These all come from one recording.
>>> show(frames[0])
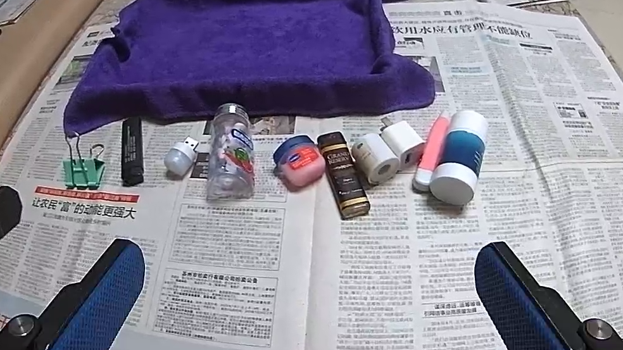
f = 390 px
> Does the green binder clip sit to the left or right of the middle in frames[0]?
left
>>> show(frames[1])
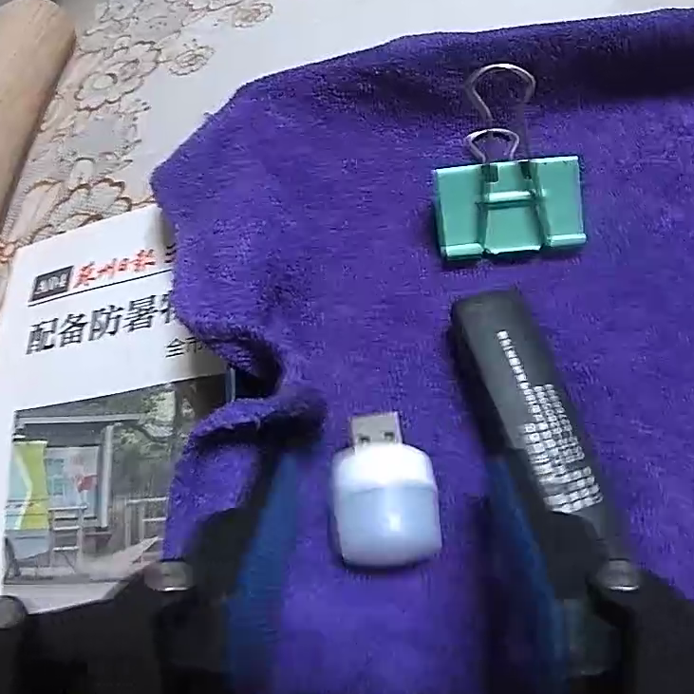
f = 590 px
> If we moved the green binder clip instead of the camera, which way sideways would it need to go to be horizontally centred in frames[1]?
left
